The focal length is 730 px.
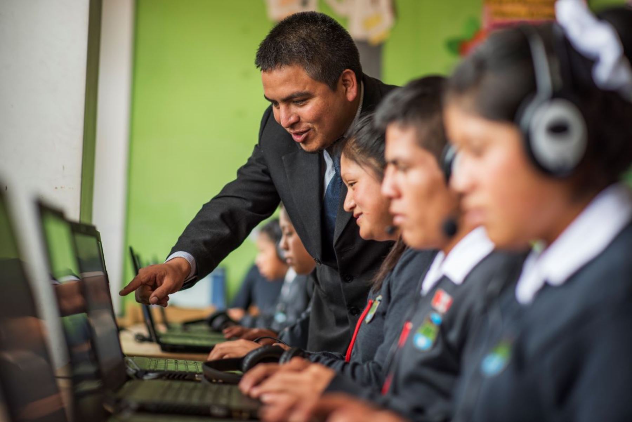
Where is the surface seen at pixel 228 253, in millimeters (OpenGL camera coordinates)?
(-266, -128, -2199)

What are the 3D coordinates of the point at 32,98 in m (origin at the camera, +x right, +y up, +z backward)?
(-0.85, 0.34, -2.18)

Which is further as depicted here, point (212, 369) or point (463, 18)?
point (463, 18)

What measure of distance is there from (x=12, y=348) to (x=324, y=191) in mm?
1171

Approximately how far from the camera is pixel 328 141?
2.02m

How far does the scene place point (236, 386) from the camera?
1262mm

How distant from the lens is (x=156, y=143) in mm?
4648

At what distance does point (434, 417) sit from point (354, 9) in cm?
413

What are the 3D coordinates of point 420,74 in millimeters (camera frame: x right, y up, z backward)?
(688, 899, -4812)

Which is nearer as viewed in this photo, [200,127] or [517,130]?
[517,130]

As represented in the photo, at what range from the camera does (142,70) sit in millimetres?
4637

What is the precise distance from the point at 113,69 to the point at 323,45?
286cm

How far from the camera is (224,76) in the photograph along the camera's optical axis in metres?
4.73

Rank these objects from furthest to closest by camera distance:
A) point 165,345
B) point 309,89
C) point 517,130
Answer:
point 165,345
point 309,89
point 517,130

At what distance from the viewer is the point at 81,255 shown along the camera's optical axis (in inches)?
55.3

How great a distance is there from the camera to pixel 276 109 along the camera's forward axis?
80.6 inches

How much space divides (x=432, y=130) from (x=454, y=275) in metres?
0.26

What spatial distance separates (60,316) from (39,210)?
19cm

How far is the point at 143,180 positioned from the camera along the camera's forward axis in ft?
15.2

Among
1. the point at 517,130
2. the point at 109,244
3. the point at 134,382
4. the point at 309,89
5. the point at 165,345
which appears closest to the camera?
the point at 517,130

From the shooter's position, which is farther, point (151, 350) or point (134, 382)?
point (151, 350)

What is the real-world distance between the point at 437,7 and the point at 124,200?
7.89 ft

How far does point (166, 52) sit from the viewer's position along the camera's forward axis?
15.3ft
